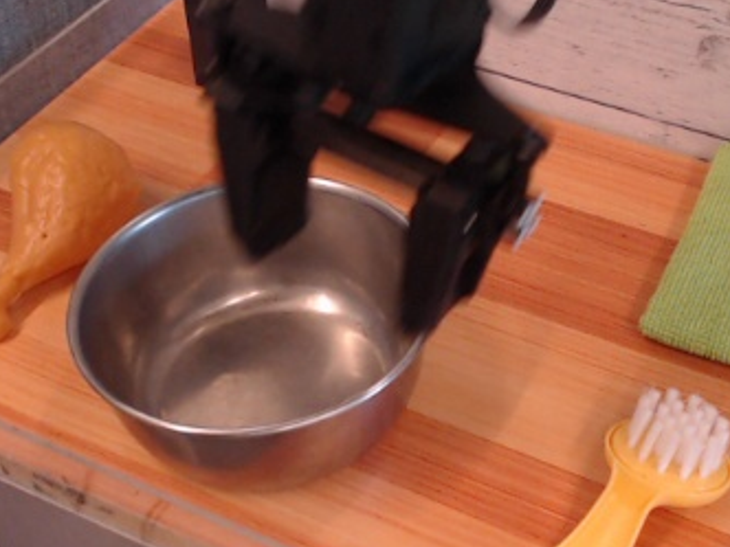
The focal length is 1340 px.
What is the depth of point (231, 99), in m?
0.347
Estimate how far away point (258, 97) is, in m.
0.351
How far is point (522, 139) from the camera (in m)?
0.317
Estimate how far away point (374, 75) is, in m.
0.322
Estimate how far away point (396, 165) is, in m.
0.343
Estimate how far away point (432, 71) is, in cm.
33.5
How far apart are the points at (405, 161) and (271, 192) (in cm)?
5.0
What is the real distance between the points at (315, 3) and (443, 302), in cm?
8.2
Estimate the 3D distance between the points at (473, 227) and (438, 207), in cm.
1.0
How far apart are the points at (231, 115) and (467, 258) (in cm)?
7.4
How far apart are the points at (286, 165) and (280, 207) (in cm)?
1.3
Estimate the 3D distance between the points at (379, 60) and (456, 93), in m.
0.022
